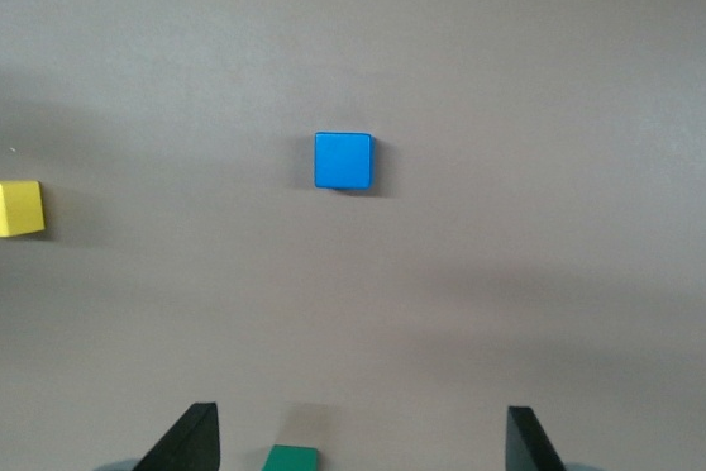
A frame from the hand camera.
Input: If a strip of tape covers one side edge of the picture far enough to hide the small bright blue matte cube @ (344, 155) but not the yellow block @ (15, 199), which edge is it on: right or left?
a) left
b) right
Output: b
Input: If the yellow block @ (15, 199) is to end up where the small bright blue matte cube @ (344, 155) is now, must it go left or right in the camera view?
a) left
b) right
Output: b
